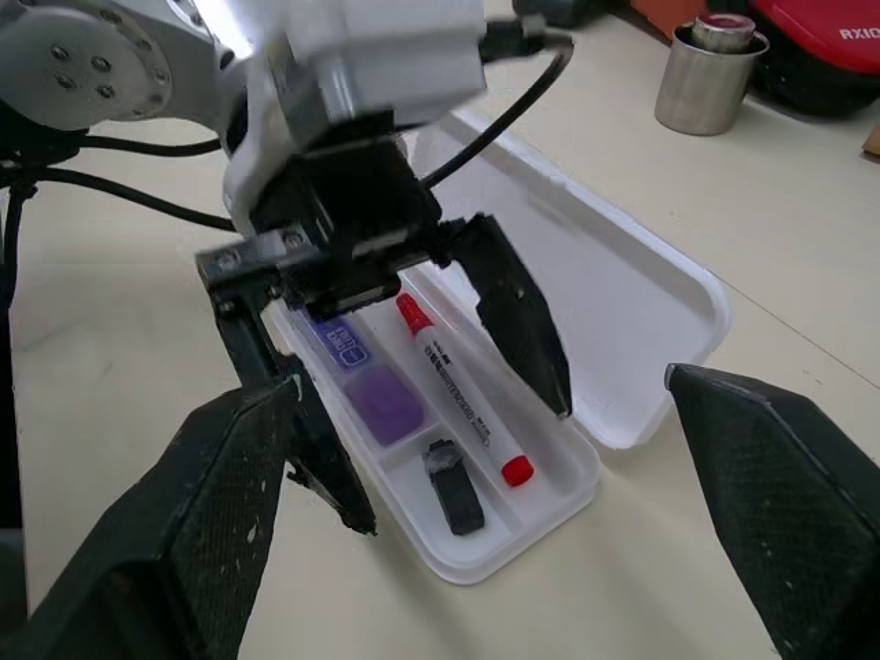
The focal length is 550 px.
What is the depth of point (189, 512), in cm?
6.1
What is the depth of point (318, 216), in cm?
15.1
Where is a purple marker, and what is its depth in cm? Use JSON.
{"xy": [387, 404], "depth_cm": 26.3}
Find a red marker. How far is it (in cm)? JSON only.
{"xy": [499, 446], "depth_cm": 24.9}
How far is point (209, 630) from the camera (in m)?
0.064
